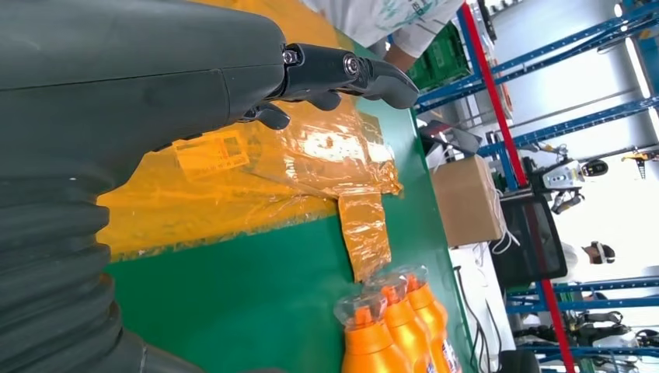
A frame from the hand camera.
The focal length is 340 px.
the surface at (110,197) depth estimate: 21.8 centimeters
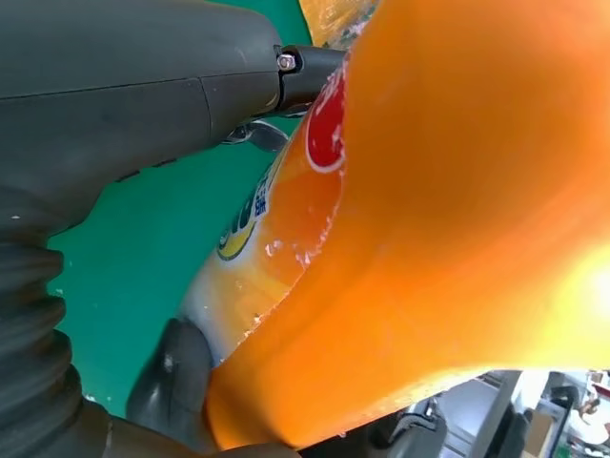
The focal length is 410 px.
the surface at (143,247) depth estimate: 29.4 centimeters
